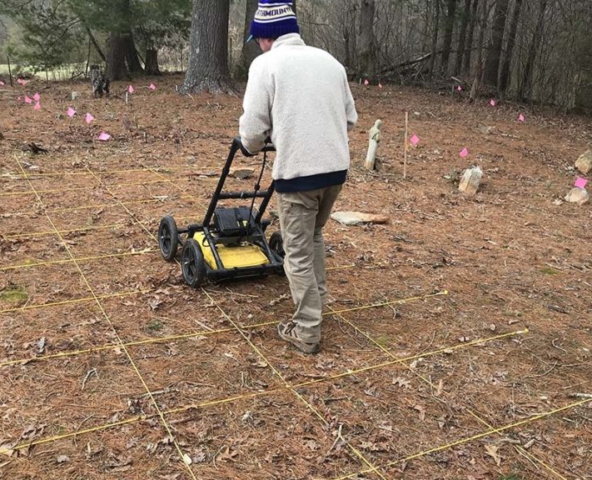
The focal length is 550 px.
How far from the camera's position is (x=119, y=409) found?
2.45 metres

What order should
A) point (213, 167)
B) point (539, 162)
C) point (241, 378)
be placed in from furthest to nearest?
point (539, 162)
point (213, 167)
point (241, 378)

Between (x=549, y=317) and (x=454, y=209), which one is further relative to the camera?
(x=454, y=209)

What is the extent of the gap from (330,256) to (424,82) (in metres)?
13.0

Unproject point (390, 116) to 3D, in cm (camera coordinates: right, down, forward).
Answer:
(193, -253, 1126)

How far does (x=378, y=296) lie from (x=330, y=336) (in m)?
0.66

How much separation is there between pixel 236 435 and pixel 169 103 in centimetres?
931

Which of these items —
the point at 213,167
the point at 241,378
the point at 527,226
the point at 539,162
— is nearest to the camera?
the point at 241,378

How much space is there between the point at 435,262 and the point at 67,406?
2.88 m

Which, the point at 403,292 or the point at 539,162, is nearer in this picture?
the point at 403,292

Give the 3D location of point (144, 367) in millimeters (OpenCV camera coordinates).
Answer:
(-744, 627, 2755)

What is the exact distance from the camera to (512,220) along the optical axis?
18.4ft

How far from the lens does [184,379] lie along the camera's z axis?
2.68m

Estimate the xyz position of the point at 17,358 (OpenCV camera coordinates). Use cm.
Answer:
(-135, 58, 274)

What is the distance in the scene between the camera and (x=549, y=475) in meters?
2.22

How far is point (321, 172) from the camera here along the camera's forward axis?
104 inches

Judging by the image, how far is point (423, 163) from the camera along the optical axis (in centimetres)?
769

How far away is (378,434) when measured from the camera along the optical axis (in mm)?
2403

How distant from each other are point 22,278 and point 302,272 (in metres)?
1.90

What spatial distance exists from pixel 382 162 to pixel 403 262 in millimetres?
3421

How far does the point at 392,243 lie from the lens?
15.5ft

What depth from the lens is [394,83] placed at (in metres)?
16.3

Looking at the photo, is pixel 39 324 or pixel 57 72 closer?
pixel 39 324
